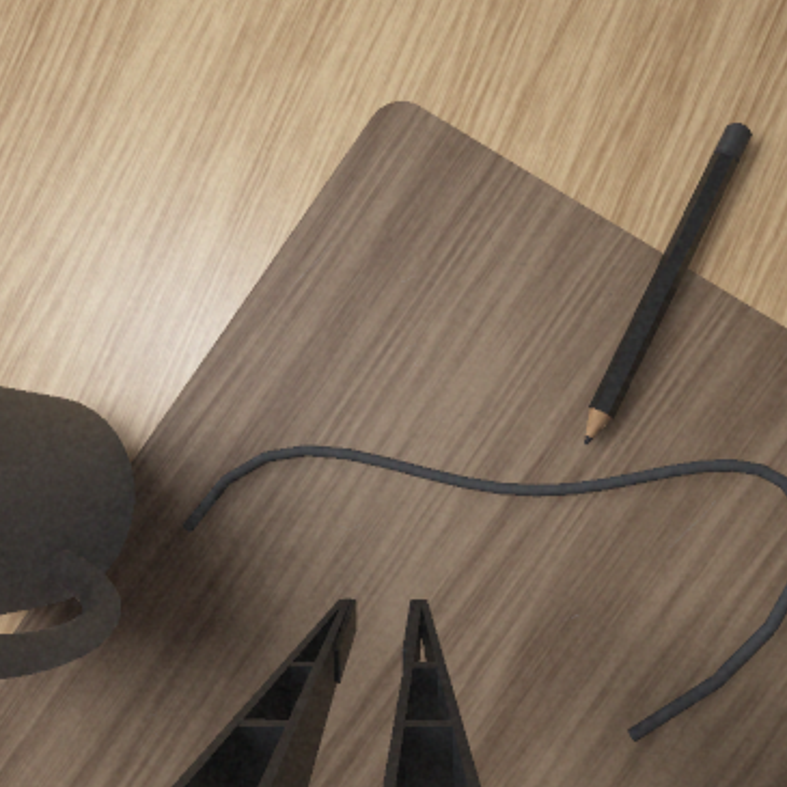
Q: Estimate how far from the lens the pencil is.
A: 203 mm
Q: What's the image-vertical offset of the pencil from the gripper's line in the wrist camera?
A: up 75 mm
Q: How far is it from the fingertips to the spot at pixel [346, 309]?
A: 114 mm
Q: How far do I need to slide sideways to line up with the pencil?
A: right 80 mm
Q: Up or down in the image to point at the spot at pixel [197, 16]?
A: up
